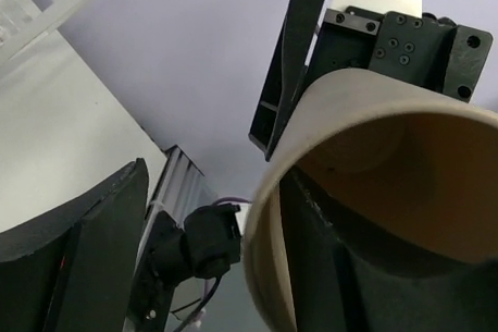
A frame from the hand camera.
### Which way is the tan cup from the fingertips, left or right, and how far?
8.6 cm to the right.

